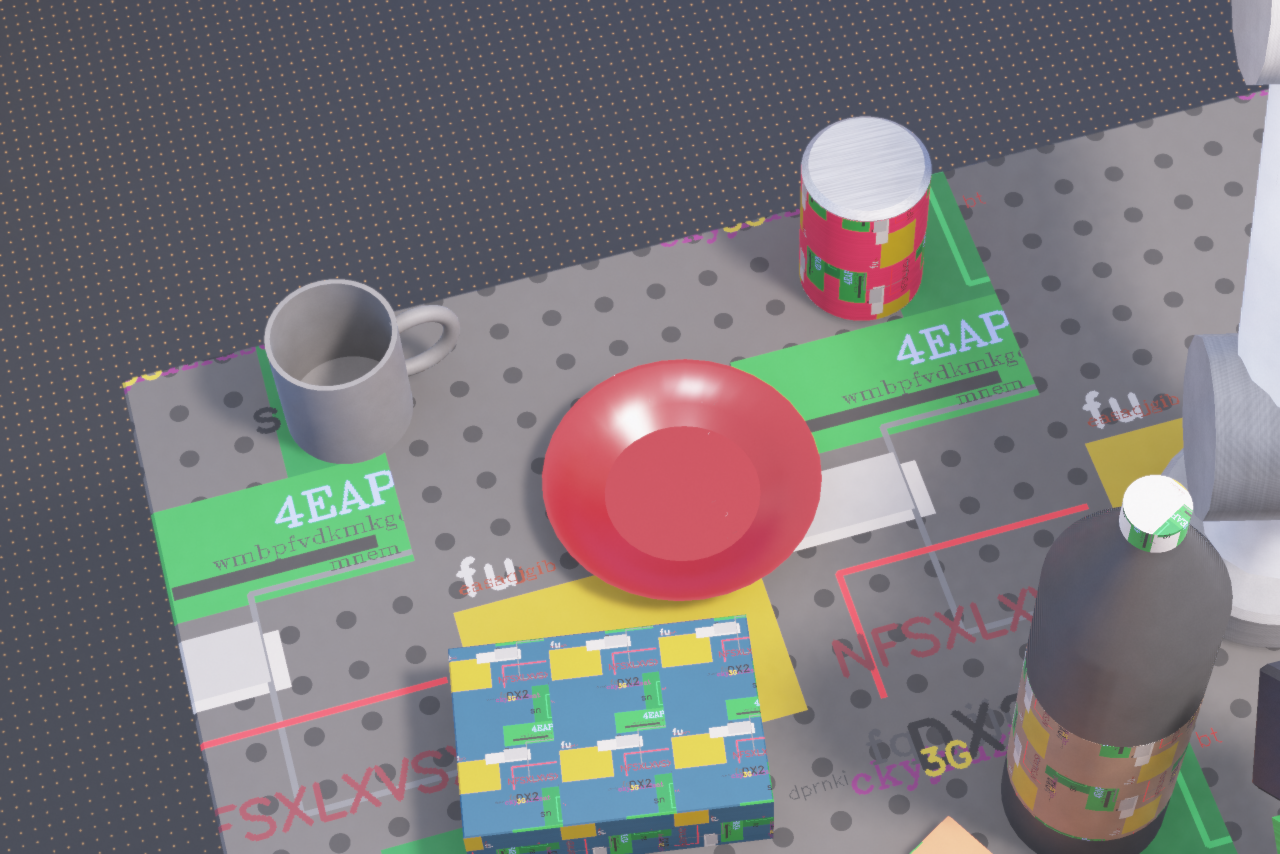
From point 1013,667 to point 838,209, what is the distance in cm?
27.3

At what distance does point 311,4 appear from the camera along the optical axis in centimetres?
263.0

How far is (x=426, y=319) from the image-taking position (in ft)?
4.983

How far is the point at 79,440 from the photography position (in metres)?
2.376

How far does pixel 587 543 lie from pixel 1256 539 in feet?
1.203

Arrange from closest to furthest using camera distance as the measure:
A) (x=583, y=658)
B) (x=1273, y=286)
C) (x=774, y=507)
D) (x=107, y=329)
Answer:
(x=1273, y=286), (x=583, y=658), (x=774, y=507), (x=107, y=329)

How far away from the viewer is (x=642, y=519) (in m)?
1.518

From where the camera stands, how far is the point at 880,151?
4.971 feet

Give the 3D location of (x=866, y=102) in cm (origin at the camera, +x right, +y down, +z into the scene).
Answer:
(21.6, -31.0, 254.0)

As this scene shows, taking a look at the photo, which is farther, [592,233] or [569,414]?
[592,233]

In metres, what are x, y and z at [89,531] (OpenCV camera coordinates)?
(-0.481, 0.091, 2.326)

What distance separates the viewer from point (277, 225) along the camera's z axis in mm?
2491

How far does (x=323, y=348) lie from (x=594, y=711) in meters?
0.303

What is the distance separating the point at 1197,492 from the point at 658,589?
0.299 metres

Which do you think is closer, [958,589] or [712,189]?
[958,589]

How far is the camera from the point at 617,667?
1.418m

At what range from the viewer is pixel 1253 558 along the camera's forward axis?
1.436 m
